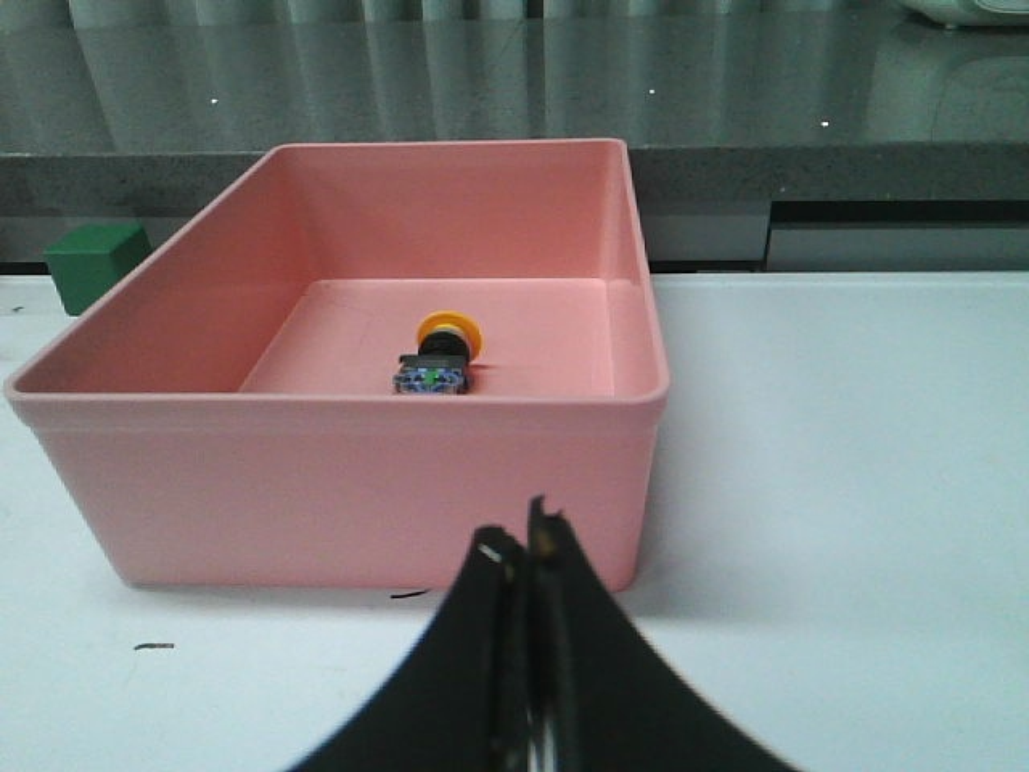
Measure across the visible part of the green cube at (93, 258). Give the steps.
Real size ≈ 6.9 cm
Endpoints: (56, 286), (141, 225)
Size in pixels = √((141 − 56)² + (286 − 225)²) = 105 px
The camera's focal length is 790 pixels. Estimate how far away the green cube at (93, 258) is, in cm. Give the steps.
Distance from the camera = focal length × real size ÷ size in pixels = 790 × 6.9 ÷ 105 = 51.9 cm
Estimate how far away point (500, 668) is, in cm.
7.9
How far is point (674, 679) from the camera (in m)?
0.07
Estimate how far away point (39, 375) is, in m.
0.30
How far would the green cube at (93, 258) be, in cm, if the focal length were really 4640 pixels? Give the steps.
Distance from the camera = focal length × real size ÷ size in pixels = 4640 × 6.9 ÷ 105 = 304.9 cm
